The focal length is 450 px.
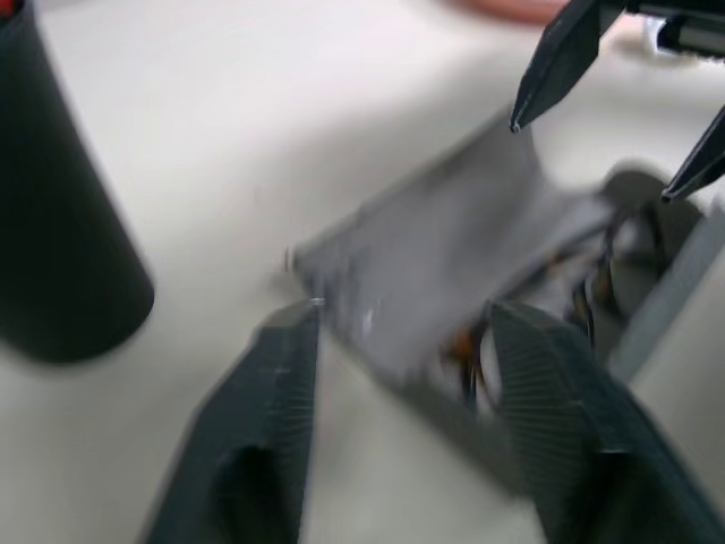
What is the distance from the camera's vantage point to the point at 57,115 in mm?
120

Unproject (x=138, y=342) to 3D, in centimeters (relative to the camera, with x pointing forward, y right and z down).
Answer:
(17.6, -8.8, 2.7)

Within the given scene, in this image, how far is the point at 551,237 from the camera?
21.1 centimetres

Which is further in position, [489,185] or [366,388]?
[489,185]

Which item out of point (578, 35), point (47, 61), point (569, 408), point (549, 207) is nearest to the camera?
point (569, 408)

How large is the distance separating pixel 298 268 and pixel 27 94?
0.105m

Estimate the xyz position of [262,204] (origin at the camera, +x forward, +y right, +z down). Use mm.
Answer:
(218, -49, -34)

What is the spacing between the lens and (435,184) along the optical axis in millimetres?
227

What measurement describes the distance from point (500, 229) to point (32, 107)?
181mm

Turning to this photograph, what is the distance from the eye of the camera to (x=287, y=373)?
2.78 inches

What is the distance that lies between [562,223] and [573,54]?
0.079m

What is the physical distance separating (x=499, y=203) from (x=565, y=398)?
6.65 inches

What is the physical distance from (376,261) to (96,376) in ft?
0.387

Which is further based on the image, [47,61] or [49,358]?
[49,358]

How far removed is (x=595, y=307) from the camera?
7.25 inches

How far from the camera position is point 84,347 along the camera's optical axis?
170 mm

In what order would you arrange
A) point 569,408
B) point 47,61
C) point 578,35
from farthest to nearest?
point 578,35 → point 47,61 → point 569,408

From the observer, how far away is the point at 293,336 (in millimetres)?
80

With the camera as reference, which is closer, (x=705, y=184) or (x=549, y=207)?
(x=705, y=184)

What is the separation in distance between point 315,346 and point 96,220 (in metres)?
0.095

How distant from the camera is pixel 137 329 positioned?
7.07 inches

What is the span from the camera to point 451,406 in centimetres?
15.6

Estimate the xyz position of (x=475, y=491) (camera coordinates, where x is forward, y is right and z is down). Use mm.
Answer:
(143, 36, 70)
